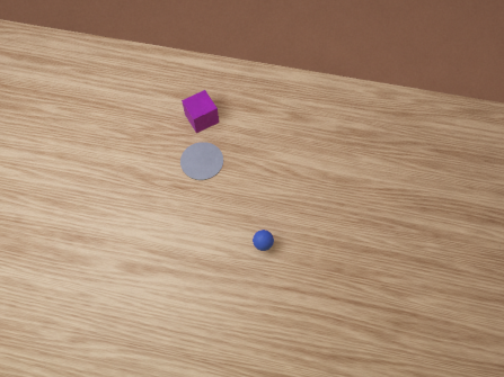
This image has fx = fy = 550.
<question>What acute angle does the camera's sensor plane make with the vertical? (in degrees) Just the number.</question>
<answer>64</answer>
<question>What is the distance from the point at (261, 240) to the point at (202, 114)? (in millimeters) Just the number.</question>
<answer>294</answer>
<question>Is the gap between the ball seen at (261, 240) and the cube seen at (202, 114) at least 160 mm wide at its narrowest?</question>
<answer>yes</answer>
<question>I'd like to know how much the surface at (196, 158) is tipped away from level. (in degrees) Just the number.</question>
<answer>0</answer>
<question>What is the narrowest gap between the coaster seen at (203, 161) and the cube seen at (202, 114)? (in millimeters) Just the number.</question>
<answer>25</answer>
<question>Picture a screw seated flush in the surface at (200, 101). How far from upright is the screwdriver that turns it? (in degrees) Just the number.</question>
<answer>0</answer>
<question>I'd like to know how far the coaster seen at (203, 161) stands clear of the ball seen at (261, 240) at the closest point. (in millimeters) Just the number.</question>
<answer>157</answer>
